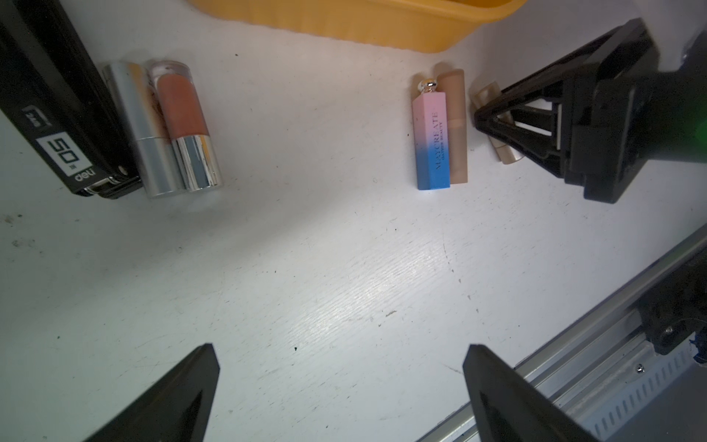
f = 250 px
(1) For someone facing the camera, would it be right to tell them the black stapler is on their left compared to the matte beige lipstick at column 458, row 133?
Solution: No
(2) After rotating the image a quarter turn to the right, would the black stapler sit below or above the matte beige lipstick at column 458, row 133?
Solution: Above
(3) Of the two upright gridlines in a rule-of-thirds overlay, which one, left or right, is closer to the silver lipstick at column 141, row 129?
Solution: Left
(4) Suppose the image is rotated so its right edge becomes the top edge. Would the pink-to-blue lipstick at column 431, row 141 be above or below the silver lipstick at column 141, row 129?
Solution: Above
